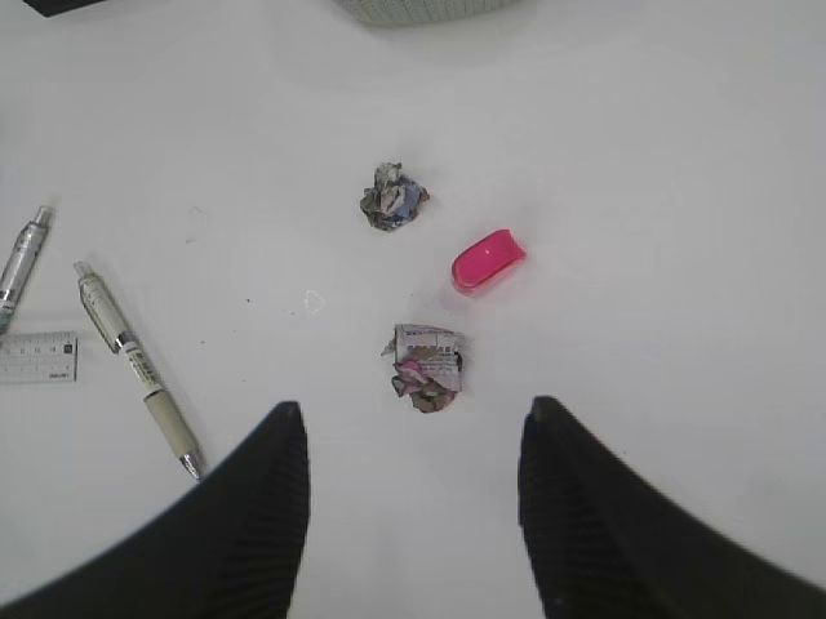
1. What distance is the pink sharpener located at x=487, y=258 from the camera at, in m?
0.31 meters
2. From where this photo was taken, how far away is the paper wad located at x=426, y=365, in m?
0.31 meters
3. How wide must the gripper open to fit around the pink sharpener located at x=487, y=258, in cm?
2 centimeters
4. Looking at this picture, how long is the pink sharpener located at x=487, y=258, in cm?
4 centimeters
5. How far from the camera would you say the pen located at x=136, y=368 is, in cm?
36 centimeters
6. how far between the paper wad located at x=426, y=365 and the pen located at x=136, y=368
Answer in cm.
17 centimeters
